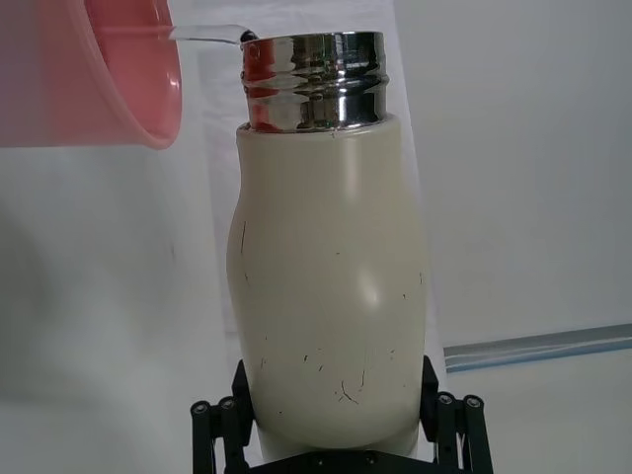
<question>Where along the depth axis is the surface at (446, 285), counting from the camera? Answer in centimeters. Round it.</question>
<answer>It's 73 centimeters away.</answer>
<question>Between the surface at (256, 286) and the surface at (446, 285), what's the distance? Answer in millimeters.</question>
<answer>Roughly 673 millimeters in a straight line.</answer>
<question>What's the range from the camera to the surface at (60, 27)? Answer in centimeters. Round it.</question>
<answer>8 centimeters, roughly.</answer>
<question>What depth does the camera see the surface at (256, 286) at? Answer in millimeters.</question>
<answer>Looks like 116 millimeters.</answer>
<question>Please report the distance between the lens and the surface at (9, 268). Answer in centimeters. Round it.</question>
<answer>Looks like 16 centimeters.</answer>
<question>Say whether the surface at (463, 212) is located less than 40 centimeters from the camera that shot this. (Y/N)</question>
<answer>N</answer>
